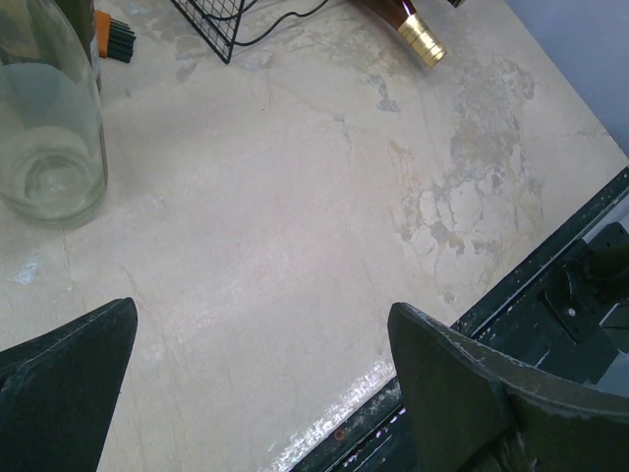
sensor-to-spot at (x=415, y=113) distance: 54.4 cm
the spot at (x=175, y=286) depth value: 36.0 cm
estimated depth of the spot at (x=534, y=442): 6.7 cm
